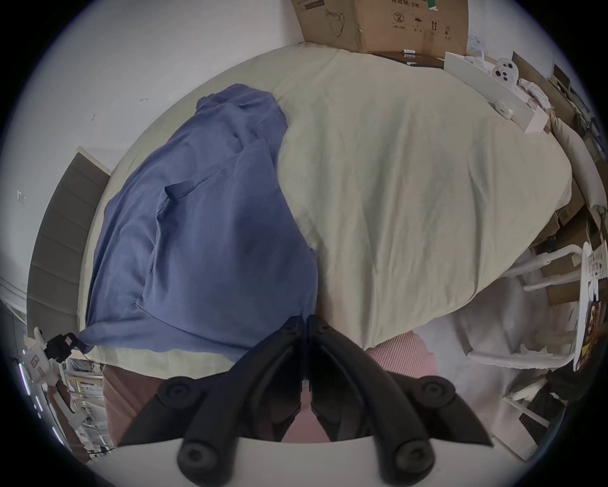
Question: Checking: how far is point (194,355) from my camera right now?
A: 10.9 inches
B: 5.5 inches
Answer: B

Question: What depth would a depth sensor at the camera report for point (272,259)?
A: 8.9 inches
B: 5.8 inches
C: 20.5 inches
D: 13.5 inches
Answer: B

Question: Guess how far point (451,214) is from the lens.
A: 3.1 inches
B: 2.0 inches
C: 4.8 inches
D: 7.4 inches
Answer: C

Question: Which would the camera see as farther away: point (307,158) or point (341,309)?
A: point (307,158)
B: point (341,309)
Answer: A

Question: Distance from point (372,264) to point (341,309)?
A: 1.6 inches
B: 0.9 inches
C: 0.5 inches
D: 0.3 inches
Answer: A

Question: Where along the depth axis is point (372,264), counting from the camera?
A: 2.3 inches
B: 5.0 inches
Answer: B

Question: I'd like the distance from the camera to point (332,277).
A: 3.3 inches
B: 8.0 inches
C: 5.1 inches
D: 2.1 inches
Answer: C

